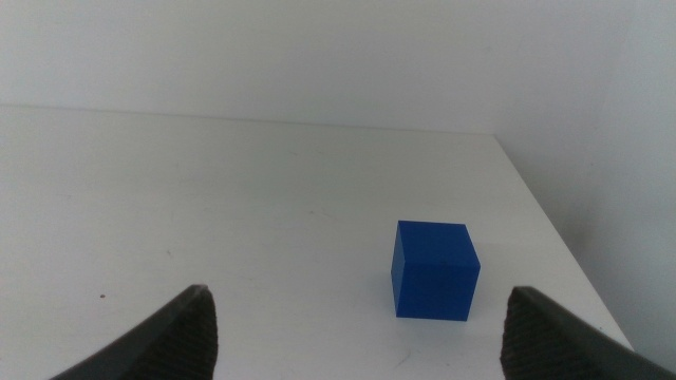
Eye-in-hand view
Please say whether the blue cube lies to the right of the robot's hand.
Yes.
Quick check: fingertips to the blue cube, along the approach axis, how far, in millimeters?
In the pointing direction, the distance still to close between the jaws and the blue cube is 180 mm.
